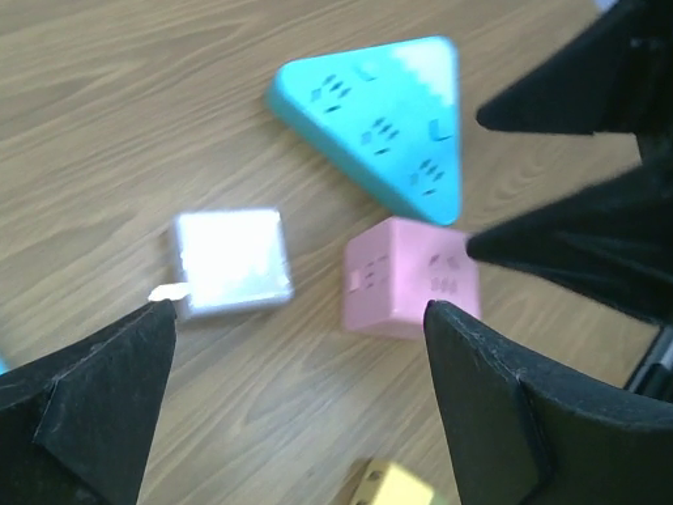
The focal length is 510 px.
How much distance separates the camera from the spot at pixel (380, 71)?
Approximately 33.9 centimeters.
Which is more close to camera, the spot at pixel (250, 355) or the spot at pixel (647, 174)?
the spot at pixel (647, 174)
How far back from the lens is the spot at pixel (332, 257)?
Roughly 33.2 centimeters.
Report the point-to-point distance between the spot at pixel (380, 71) and the spot at pixel (669, 284).
I get 22.3 centimeters.
Next: depth of the spot at pixel (157, 25) minus depth of the spot at pixel (669, 284).
13.6 centimeters farther.
Give the depth of the spot at pixel (187, 196) relative to the camera.
About 29.7 centimeters.
what is distance between the spot at pixel (647, 174) and the spot at pixel (250, 355)
About 21.1 centimeters.
